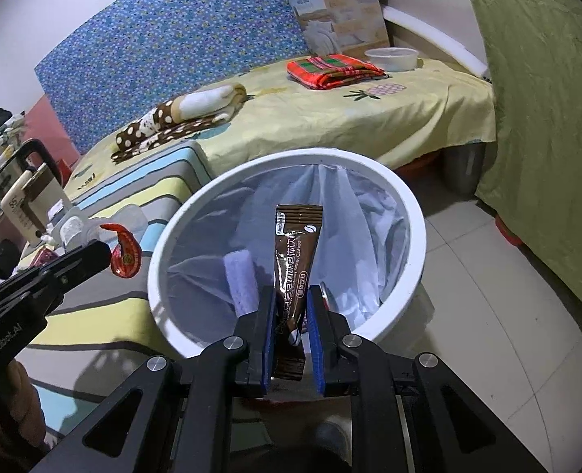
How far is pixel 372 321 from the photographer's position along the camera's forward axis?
130mm

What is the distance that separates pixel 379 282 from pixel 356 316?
54mm

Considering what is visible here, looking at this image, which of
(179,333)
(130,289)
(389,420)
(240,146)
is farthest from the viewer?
(240,146)

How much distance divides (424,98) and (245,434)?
805mm

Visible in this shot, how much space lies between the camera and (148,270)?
21.8 centimetres

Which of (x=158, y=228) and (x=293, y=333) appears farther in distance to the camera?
(x=158, y=228)

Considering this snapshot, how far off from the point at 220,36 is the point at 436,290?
1541 mm

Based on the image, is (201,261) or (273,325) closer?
(273,325)

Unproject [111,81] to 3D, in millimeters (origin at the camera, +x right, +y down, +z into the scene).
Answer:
(-1058, -916, 982)

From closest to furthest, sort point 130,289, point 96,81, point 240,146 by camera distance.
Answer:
point 130,289 < point 240,146 < point 96,81

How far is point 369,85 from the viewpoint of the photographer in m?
0.637

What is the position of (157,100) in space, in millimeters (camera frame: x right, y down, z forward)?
(-787, -804, 1167)

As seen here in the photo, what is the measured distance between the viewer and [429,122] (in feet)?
1.750

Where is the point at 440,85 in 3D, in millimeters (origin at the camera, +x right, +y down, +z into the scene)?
(447, -444, 545)

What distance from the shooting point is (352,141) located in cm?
54.9

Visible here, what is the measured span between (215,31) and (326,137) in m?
1.116

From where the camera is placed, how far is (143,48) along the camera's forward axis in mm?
921

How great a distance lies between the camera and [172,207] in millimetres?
294

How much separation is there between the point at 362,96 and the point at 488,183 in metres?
0.545

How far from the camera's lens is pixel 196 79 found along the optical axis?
1155 mm

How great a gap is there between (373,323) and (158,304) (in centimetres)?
15.8

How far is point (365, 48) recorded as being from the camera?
34.78 inches

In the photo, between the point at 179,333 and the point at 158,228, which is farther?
the point at 158,228
